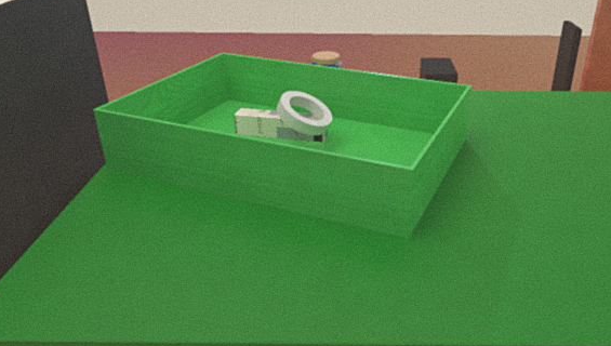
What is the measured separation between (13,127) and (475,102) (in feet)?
3.33

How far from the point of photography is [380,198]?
0.84m

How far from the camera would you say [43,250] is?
2.836 ft

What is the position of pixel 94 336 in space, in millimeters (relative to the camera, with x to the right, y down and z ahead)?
(-253, 198, 696)

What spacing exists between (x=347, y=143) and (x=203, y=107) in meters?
0.37

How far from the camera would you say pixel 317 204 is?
0.90 meters

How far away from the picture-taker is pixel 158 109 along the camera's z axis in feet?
3.88

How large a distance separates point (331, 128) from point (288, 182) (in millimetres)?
349

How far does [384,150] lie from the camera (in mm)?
1113

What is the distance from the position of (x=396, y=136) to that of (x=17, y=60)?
0.77 meters

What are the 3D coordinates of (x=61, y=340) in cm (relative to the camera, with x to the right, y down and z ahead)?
(-29.1, 20.1, 69.6)

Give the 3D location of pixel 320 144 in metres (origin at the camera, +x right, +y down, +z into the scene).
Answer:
(0.032, -0.060, 1.151)

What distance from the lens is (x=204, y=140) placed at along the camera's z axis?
0.95 metres

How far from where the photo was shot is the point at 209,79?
1.31 meters

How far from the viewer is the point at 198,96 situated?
1291mm

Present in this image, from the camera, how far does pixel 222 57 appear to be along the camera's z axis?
1.34 meters
